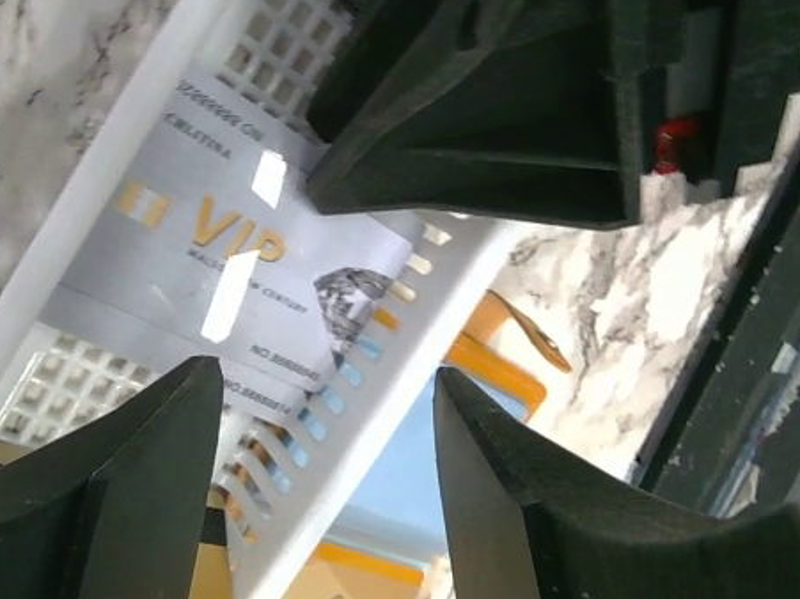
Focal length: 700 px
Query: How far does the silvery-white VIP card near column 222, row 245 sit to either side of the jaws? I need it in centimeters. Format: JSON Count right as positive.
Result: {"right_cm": -2.8}
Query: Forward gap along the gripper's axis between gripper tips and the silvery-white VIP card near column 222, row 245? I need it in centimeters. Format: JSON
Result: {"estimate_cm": 4.8}
